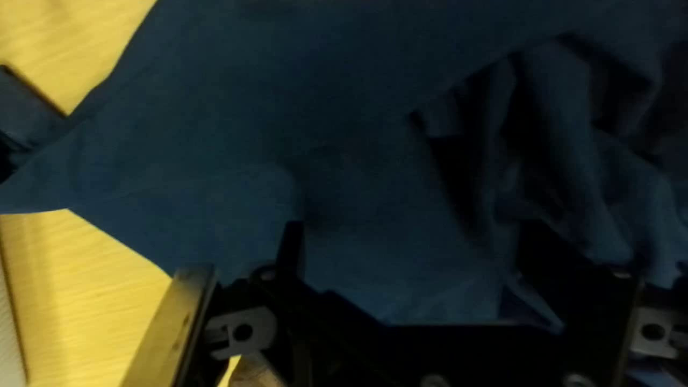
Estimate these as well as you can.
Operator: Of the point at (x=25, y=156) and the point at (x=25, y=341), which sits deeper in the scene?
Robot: point at (x=25, y=341)
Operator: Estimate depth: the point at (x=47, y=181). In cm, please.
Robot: 23.1
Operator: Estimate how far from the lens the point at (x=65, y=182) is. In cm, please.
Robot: 23.3
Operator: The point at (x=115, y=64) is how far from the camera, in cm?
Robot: 21.7
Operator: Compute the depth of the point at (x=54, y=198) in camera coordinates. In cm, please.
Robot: 23.6
